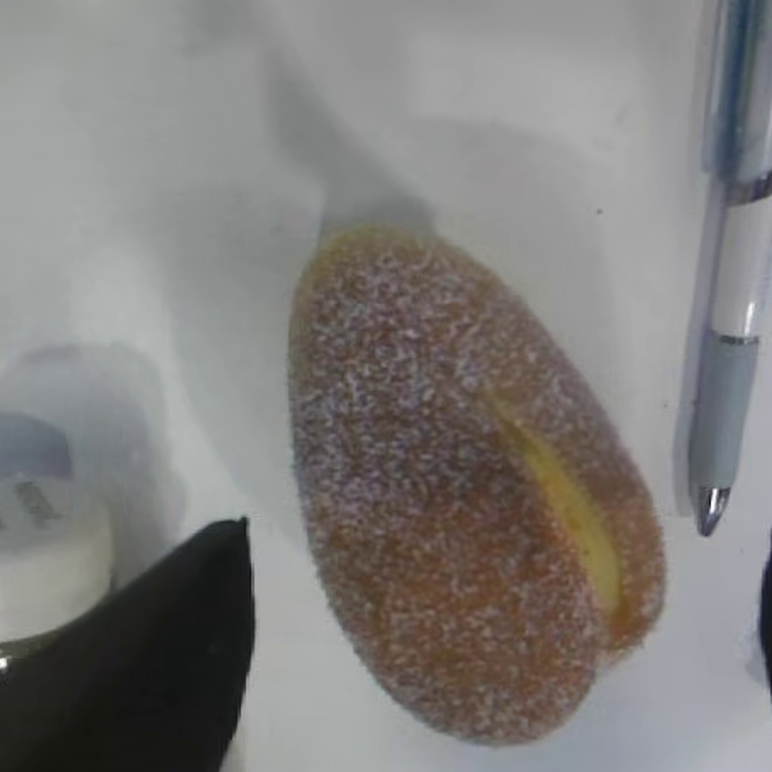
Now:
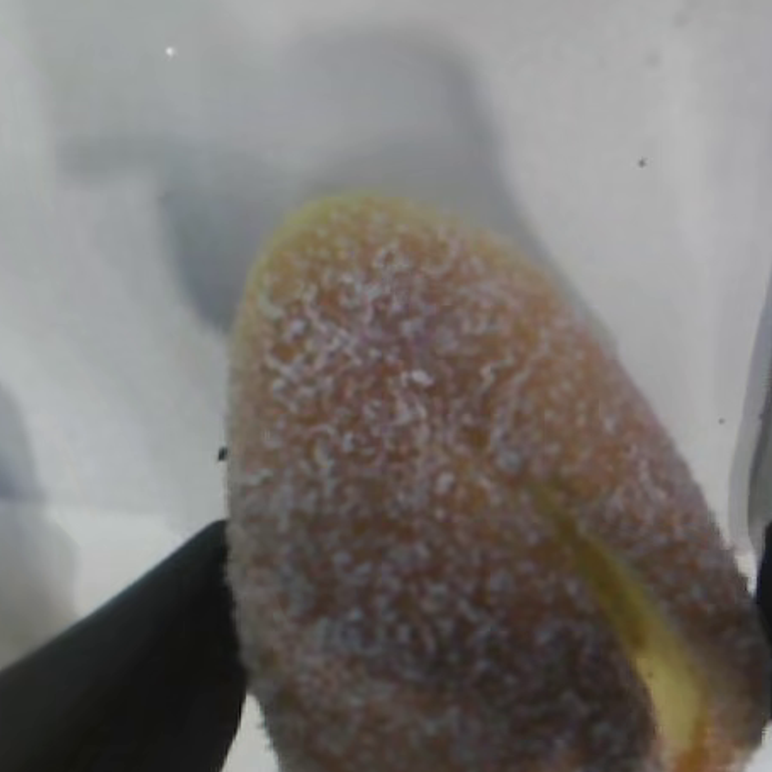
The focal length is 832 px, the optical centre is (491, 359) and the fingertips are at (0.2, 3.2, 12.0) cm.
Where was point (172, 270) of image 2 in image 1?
[272, 282]
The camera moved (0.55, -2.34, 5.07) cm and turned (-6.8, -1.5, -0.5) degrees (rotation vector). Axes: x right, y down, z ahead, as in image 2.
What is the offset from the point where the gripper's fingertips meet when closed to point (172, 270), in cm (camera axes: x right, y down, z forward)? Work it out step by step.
In image 1: (272, 282)
Lens distortion: small
Corrected for the turn = (272, 282) rotated by (6.8, 1.5, 0.5) degrees = (292, 180)
Shift in x = 292 - 172 = 120 px
Pixels from centre = 292 - 491 = -199 px
Depth = (focal length · move right - pixels from centre · move ahead) / shift = (832 · 0.55 - (-199) · 5.07) / 120 = (457.6 - (-1008.93)) / 120 = 1466.53 / 120 = 12.2 cm
Right of the camera = (x - centre x) · depth / focal length = (172 - 491) · 12.2 / 832 = -4.7 cm
Down from the camera = (y - centre y) · depth / focal length = (270 - 359) · 12.2 / 832 = -1.3 cm
From the fingertips = (right, down, depth) - fingertips = (-4.7, -1.3, 12.2) - (0.2, 3.2, 12.0) = (-4.9, -4.5, 0.2) cm
Between the fingers? no
